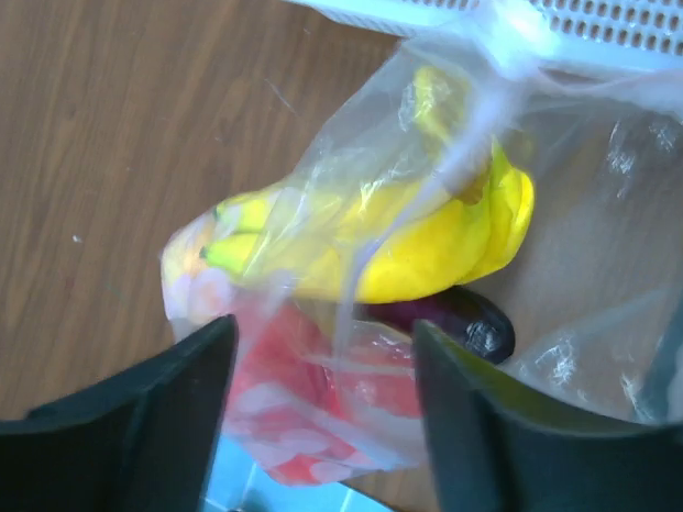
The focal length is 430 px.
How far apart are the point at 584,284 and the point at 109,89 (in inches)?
17.58

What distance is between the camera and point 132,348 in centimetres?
40.0

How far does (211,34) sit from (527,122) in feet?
0.917

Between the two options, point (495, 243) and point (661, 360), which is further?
point (661, 360)

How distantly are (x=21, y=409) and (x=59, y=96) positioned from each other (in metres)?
0.315

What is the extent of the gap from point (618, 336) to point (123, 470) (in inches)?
13.11

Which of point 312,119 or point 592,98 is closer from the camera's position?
point 592,98

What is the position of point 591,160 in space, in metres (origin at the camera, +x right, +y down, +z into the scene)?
(0.182, -0.070, 0.308)

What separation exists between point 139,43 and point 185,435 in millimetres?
410

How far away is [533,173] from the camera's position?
0.318 metres

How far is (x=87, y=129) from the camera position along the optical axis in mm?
411

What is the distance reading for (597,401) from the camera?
0.308m

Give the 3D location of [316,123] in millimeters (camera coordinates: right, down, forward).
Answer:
(-21, -111, 358)

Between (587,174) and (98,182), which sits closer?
(587,174)

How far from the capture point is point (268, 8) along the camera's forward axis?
0.366 metres

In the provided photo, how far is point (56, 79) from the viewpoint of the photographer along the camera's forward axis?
41.9 centimetres

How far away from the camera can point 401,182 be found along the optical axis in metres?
0.187

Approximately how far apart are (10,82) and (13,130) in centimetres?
4.8

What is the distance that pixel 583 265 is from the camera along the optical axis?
31.0 centimetres

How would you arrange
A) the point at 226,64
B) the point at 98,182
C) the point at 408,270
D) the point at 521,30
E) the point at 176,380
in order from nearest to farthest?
the point at 176,380 → the point at 408,270 → the point at 521,30 → the point at 226,64 → the point at 98,182

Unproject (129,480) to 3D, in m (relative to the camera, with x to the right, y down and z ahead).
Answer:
(-0.037, 0.040, 0.075)

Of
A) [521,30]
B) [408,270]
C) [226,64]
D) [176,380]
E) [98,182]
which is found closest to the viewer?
[176,380]

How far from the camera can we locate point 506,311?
0.323 metres
